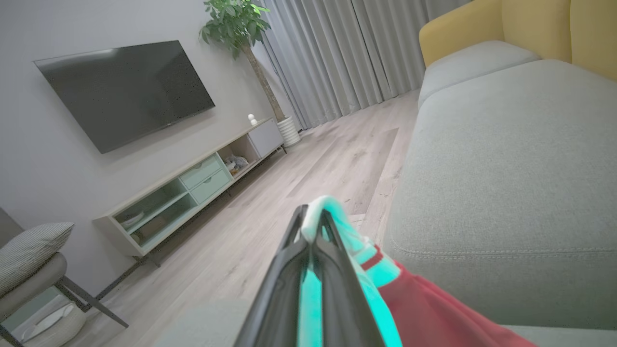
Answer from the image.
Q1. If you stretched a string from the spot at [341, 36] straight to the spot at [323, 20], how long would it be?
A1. 0.297 meters

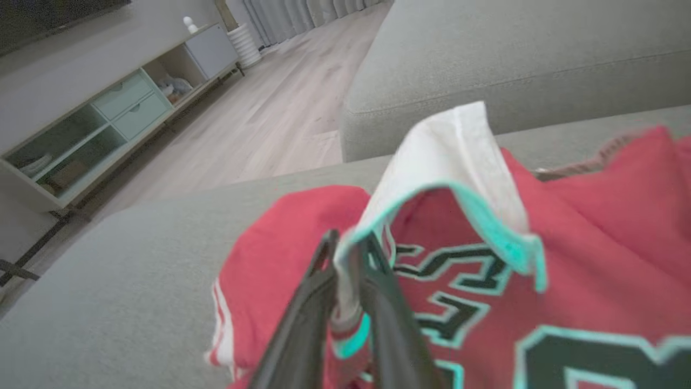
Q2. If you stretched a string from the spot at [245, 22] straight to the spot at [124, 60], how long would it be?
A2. 1.602 meters

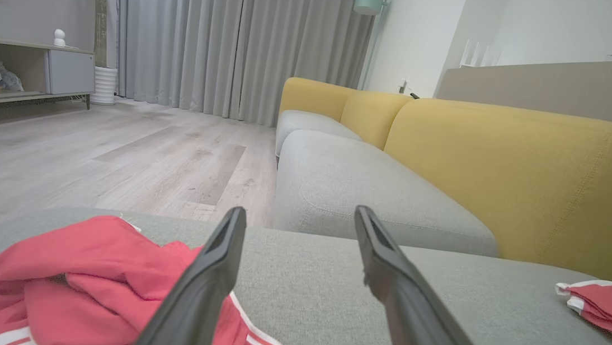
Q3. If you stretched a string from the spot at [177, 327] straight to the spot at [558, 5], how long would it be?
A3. 1.994 meters

